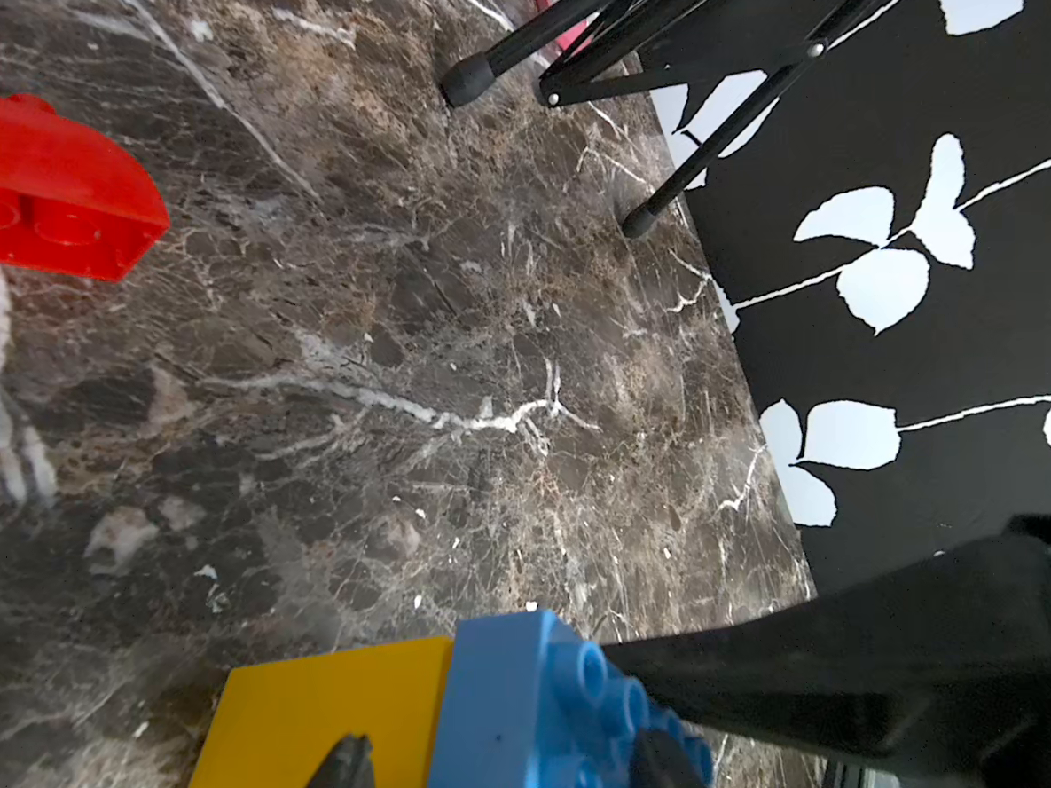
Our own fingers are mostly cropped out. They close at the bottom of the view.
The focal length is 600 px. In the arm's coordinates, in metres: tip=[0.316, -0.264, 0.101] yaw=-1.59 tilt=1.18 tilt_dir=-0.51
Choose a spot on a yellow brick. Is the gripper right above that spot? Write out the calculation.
Yellow brick: at (299, 732)
Going straight down, the gripper lands at: (491, 757)
Error right in the picture ≈ -0.006 m
Error up in the picture ≈ 0.004 m
Picture right, in the arm's axes = (cos(yaw), sin(yaw)) = (cos(-1.59), sin(-1.59)) = (-0.019, -1.000)
Picture up, in the arm's axes = (-sin(yaw), cos(yaw)) = (1.000, -0.019)
Move = error right · picture right + error up · picture up = -0.006 · (-0.019, -1.000) + 0.004 · (1.000, -0.019) = (0.004, 0.006) m
Target = tip + move = (0.316, -0.264) + (0.004, 0.006) = (0.320, -0.258) m
Distance to move = √(0.004² + 0.006²) = 0.007 m
Lined up (within 0.02 m)? 0.007 < 0.02, so yes
